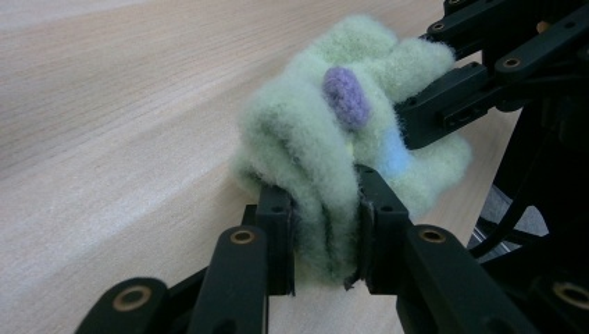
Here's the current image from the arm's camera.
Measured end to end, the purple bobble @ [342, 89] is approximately 1.9 cm.
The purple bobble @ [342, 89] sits 8.2 cm from the camera.
